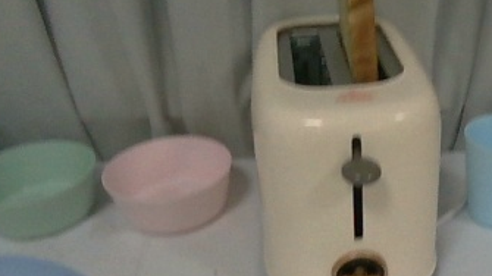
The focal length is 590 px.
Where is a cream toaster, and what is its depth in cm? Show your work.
Location: (348, 153)
Opposite edges: (257, 167), (440, 151)
Size in pixels = √((440 − 257)² + (167 − 151)²) = 184 px
Actual size ≈ 12.7 cm
Distance = focal length × actual size ÷ size in pixels = 590 × 12.7 ÷ 184 = 40.7 cm
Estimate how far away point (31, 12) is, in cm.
53.4
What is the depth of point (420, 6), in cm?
52.1
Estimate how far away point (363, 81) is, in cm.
43.4
